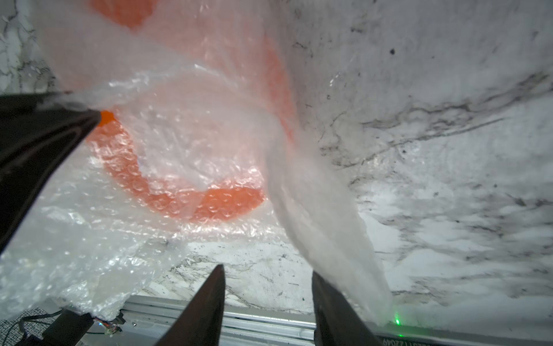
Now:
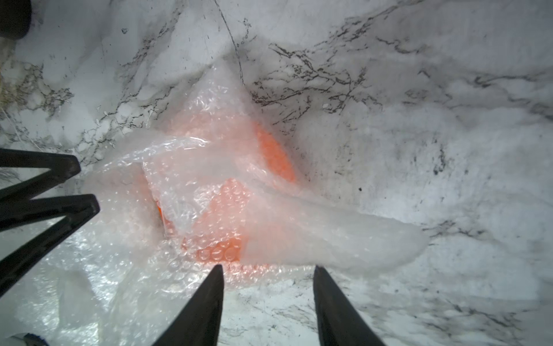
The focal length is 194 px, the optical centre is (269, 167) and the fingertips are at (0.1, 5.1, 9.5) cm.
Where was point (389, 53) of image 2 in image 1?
out of view
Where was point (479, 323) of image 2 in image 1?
[546, 215]
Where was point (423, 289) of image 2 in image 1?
[475, 185]
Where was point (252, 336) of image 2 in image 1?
[262, 268]
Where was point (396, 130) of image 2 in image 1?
out of view
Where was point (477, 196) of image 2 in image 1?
out of view
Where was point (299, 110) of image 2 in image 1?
out of view
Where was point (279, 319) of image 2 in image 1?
[289, 248]
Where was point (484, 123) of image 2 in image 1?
out of view
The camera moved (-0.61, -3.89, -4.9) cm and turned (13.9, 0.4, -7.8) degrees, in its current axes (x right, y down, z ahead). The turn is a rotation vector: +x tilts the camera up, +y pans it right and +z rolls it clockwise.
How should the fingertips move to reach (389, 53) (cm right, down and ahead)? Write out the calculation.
Same point in image 1: out of view, so can't triangulate
Depth by eye ≈ 14.1 cm
Right of the camera ≈ 8.7 cm
Down from the camera ≈ -7.8 cm
From the fingertips = (right, down, depth) - fingertips = (8.7, -7.8, 14.1) - (0.1, 5.1, 9.5) = (8.6, -12.9, 4.6) cm
Would closing now pinch that exact spot? no
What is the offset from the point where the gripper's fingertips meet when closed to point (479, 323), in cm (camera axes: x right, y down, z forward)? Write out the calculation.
Same point in image 1: (546, 215)
Lens distortion: small
With the camera's turn undone = (546, 215) rotated by (-13.9, -0.4, 7.8) degrees = (563, 312)
Shift in x = 563 - 479 = 84 px
Pixels from centre = 563 - 269 = 294 px
Depth = (focal length × move right - pixels from centre × move ahead) / shift = (194 × (-0.61) - 294 × (-4.9)) / 84 = (-118.34 - (-1440.6)) / 84 = 1322.26 / 84 = 15.7 cm
Right of the camera ≈ 17.0 cm
Down from the camera ≈ 11.8 cm
From the fingertips = (right, down, depth) - fingertips = (17.0, 11.8, 15.7) - (0.1, 5.1, 9.5) = (16.9, 6.7, 6.2) cm
Would closing now pinch that exact spot? no
